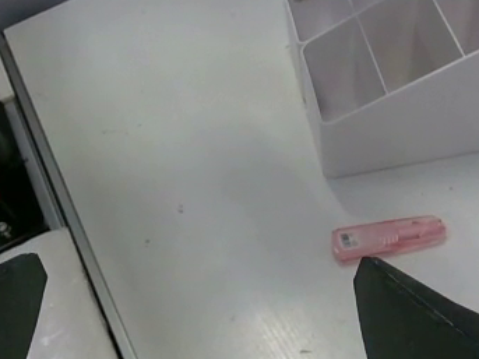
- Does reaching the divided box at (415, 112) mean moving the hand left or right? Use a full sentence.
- From the hand's current position, the divided box at (415, 112) is to the right.
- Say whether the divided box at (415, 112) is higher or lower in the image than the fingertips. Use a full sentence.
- In the image, the divided box at (415, 112) appears higher than the fingertips.
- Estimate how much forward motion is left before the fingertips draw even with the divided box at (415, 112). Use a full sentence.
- For the fingertips to be even with the divided box at (415, 112), the arm must advance 22.6 cm.
